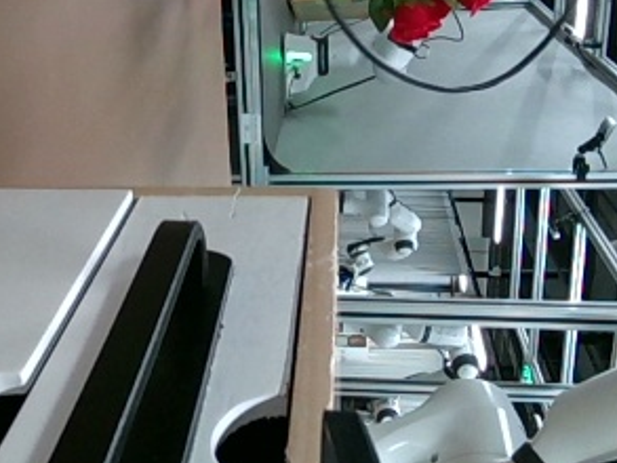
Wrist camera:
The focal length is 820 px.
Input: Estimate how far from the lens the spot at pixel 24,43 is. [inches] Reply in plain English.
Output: The spot at pixel 24,43 sits about 20.6 in away.
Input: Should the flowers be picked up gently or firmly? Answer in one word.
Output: Gently
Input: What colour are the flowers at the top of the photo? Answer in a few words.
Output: Bright red
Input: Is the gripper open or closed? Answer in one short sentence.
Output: The gripper's jaws can't be clearly seen, so it isn't possible to tell.
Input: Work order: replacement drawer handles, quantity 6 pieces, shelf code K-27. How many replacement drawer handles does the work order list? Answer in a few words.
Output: 6 pieces
